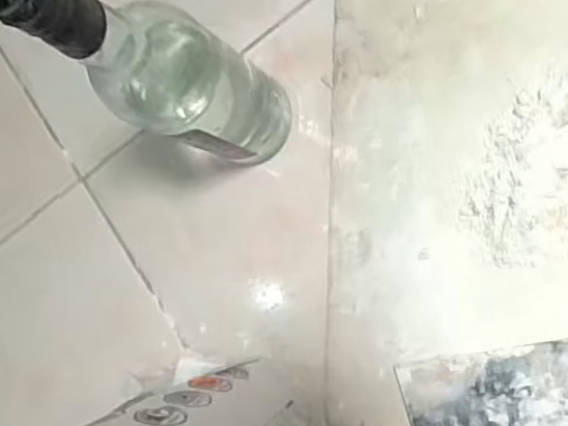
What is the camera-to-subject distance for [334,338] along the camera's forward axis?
548 millimetres

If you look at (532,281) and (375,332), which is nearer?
(532,281)

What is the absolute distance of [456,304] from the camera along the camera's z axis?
0.509 meters

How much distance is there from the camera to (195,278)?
1.967 feet

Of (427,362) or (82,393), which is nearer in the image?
(427,362)

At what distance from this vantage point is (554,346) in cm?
47.7

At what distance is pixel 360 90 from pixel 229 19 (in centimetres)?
13.2

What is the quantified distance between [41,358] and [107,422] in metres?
0.223

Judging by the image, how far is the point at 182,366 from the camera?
502mm

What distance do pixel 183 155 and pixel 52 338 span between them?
0.674ft

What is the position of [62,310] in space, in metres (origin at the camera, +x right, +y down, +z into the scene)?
(-0.196, 0.090, 0.629)

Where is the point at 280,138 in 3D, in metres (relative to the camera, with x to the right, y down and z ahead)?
(-0.001, -0.062, 0.566)

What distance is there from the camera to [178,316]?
1.984 ft

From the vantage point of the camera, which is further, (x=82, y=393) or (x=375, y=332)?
(x=82, y=393)

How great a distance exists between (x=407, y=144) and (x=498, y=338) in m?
0.173

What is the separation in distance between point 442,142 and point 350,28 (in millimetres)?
126

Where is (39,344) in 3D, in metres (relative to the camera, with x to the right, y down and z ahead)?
(-0.216, 0.121, 0.628)

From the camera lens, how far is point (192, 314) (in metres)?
0.599

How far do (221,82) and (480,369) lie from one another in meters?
0.293

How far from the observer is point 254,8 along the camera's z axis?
0.593 m

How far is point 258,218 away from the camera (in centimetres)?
58.0

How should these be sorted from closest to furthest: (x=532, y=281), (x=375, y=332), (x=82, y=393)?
1. (x=532, y=281)
2. (x=375, y=332)
3. (x=82, y=393)

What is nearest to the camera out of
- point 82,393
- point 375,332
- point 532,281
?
point 532,281
